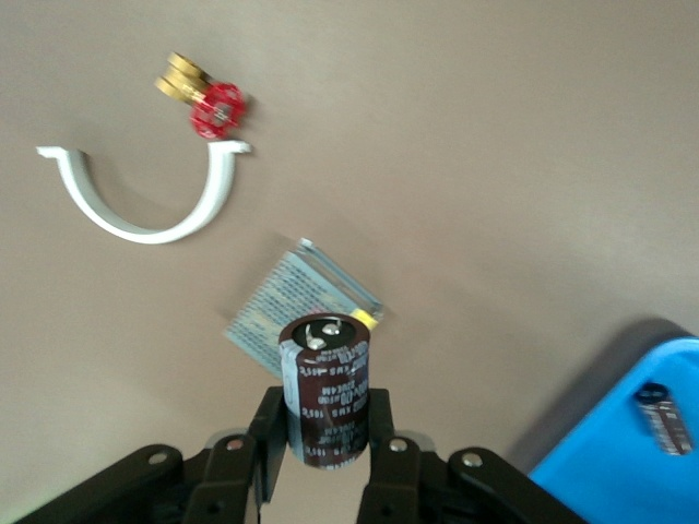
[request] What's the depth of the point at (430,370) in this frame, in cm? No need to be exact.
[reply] 43
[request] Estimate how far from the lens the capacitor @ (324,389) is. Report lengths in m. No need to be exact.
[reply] 0.13
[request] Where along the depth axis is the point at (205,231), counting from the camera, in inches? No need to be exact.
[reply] 17
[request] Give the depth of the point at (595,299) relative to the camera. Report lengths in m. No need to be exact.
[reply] 0.39
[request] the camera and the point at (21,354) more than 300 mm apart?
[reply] Yep
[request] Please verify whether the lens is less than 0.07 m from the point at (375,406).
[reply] Nope
